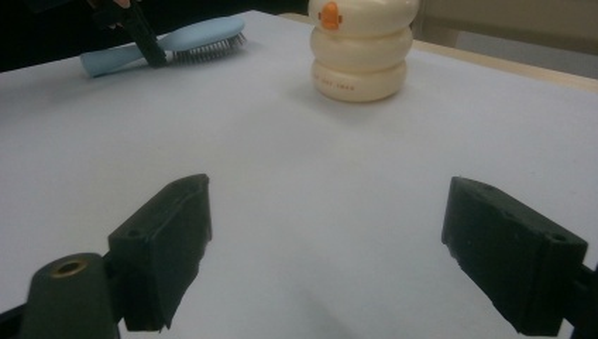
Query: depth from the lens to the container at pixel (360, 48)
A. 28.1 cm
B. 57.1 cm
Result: A
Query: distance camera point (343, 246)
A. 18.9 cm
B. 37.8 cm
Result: A
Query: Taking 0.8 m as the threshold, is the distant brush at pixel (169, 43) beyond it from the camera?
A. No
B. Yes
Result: A
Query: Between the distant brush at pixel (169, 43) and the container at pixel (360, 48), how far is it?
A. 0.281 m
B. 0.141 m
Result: A
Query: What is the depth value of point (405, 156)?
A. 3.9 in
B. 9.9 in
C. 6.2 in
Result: B
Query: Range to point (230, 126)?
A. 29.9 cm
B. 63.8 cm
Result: A
